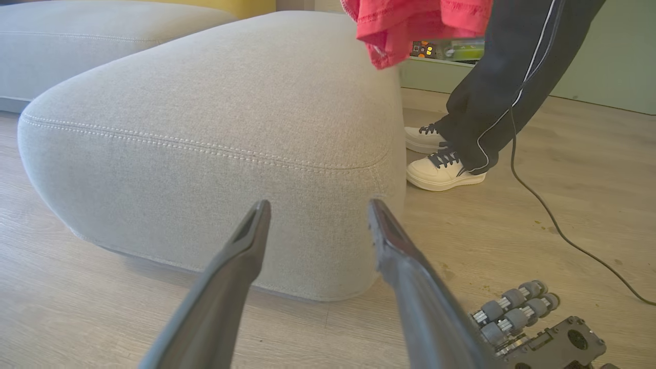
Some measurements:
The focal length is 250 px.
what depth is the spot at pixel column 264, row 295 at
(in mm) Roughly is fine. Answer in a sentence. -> In camera coordinates, the spot at pixel column 264, row 295 has a depth of 491 millimeters.
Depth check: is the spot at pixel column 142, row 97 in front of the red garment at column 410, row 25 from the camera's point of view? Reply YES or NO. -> NO.
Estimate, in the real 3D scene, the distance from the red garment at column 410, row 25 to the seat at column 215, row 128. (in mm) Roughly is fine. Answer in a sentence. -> The red garment at column 410, row 25 and the seat at column 215, row 128 sit about 236 millimeters from each other.
